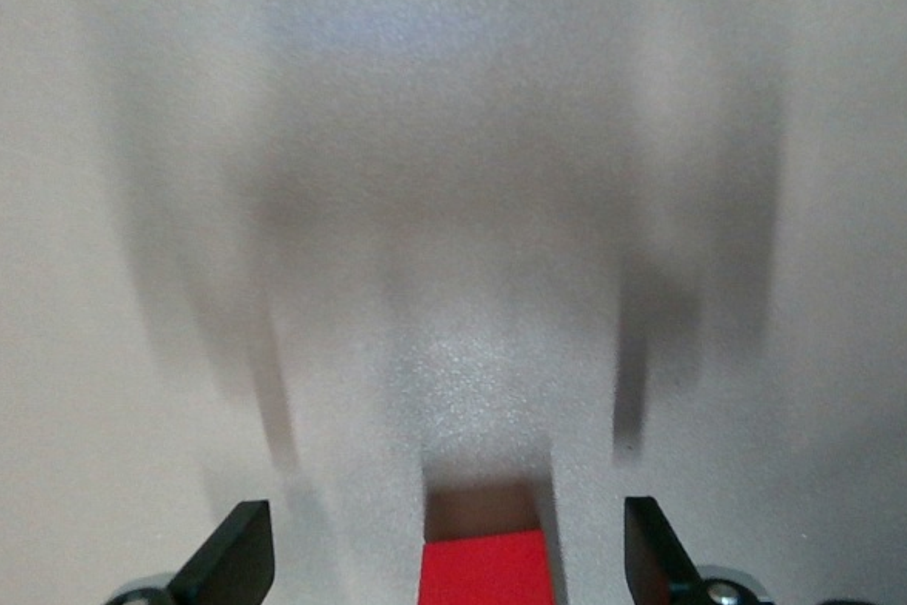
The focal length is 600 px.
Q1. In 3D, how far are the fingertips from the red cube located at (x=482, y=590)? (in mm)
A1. Roughly 23mm

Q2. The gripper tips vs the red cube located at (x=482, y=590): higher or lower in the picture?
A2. Higher

